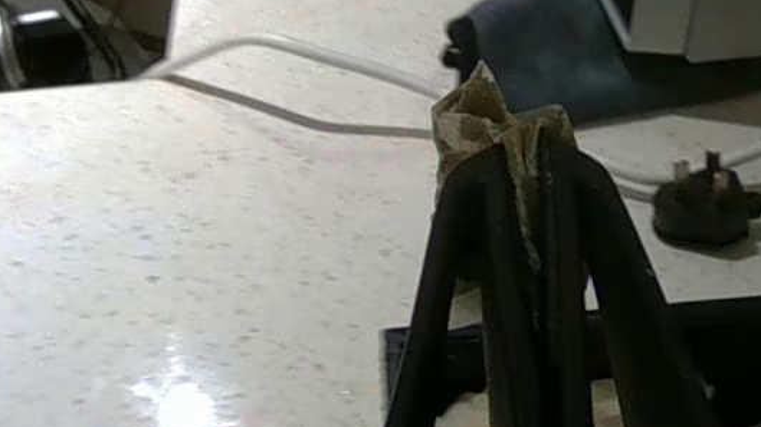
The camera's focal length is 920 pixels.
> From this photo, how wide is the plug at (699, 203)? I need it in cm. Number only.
3.8
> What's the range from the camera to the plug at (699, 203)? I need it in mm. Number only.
371
